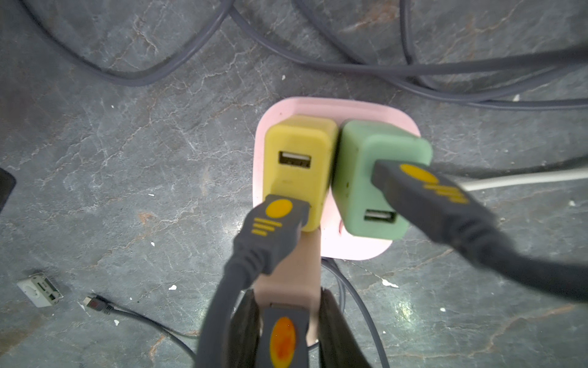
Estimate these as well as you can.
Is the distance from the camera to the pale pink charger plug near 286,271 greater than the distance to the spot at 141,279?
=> no
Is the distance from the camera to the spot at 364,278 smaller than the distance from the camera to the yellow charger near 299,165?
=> no
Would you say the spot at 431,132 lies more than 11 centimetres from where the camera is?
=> yes
